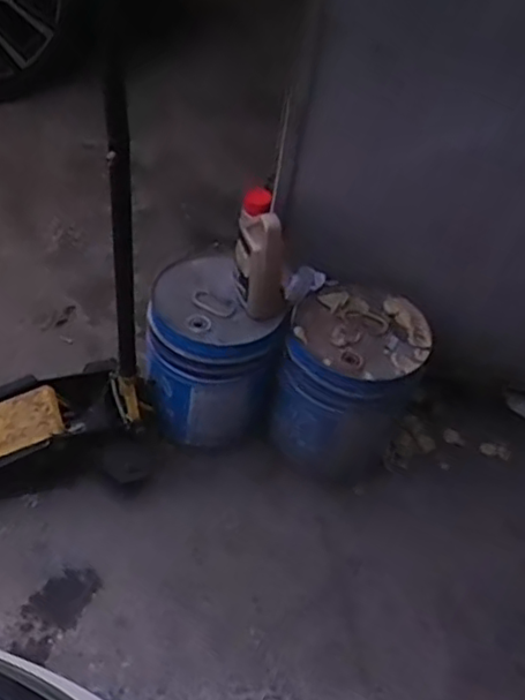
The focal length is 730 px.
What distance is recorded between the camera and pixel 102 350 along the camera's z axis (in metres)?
1.905

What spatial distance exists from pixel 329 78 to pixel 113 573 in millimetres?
1004

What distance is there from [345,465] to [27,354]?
2.661 feet

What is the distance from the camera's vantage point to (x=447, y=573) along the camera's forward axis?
1500mm

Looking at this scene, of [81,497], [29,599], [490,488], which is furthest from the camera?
[490,488]

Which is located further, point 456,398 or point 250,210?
point 456,398

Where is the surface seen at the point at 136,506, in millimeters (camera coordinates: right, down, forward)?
(-253, 317, 1425)

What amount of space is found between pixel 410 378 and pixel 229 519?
1.479ft

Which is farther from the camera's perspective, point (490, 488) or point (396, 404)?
point (490, 488)

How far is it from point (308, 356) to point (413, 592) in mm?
531

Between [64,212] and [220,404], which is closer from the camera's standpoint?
[220,404]

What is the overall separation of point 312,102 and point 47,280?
79.7cm

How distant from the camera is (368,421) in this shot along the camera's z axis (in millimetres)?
1459

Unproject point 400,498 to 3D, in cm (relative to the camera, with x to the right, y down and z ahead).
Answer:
(30.3, 32.9, 160.7)

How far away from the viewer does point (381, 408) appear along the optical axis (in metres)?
1.428

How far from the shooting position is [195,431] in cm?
152.6

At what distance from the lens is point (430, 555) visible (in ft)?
4.993

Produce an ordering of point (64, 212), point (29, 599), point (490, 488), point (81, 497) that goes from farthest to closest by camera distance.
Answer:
point (64, 212), point (490, 488), point (81, 497), point (29, 599)

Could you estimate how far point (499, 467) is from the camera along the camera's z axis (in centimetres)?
177.0

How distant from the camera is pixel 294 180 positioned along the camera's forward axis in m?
1.768

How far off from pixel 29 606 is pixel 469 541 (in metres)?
0.918

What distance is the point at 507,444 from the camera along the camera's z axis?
1.821 m

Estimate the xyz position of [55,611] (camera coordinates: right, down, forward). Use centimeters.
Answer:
(-38.2, 48.6, 128.0)
